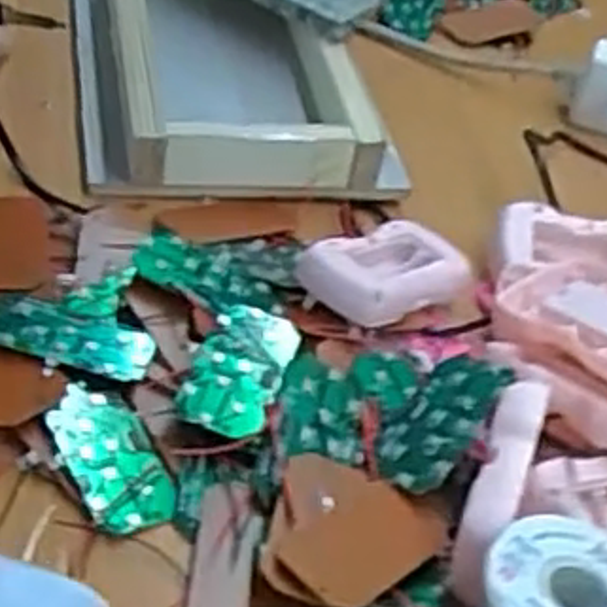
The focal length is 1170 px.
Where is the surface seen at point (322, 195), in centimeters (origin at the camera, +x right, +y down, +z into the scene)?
(1.0, -5.9, 64.6)

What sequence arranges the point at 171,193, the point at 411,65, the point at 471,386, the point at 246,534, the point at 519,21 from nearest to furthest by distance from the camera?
the point at 246,534
the point at 471,386
the point at 171,193
the point at 411,65
the point at 519,21

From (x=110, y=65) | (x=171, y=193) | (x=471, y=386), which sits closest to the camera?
(x=471, y=386)

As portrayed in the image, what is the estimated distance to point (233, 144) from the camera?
0.620 metres

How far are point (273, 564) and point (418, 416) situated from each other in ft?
0.340

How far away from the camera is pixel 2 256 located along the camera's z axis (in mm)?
559

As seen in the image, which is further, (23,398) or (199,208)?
(199,208)

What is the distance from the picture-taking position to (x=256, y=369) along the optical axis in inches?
19.74

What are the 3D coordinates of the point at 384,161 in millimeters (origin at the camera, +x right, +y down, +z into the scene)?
(45, -80, 661)

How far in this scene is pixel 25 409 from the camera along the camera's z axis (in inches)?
18.59

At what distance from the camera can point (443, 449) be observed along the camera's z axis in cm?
48.7

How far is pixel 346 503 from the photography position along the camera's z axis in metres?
0.460

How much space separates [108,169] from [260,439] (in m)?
0.208

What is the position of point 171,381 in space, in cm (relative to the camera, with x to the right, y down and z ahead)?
(-5.7, 3.3, 50.4)

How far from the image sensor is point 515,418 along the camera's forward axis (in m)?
0.466

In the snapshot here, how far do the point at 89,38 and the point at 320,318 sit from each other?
10.60 inches

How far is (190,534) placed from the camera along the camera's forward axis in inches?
18.23

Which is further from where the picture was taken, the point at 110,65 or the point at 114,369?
the point at 110,65

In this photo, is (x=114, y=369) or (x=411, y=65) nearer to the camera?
(x=114, y=369)

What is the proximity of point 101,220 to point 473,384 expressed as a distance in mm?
202

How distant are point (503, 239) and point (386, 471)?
0.611 feet

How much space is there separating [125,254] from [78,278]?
2.5cm

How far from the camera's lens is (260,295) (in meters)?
0.546
